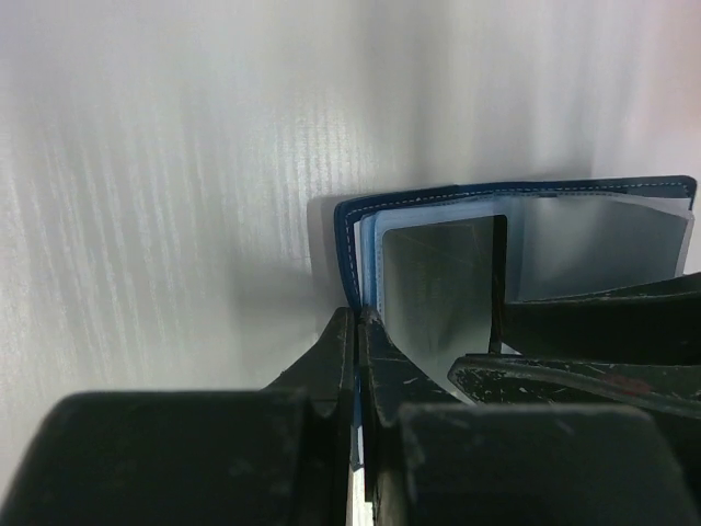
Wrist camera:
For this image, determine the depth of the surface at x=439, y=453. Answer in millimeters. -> approximately 31 mm
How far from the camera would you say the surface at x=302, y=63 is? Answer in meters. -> approximately 0.127 m
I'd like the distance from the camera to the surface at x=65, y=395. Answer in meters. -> approximately 0.120 m
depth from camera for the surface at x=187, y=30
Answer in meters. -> approximately 0.112 m
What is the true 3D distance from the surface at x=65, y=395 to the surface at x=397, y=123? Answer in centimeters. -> approximately 13.1 cm
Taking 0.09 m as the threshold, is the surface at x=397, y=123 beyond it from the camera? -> yes
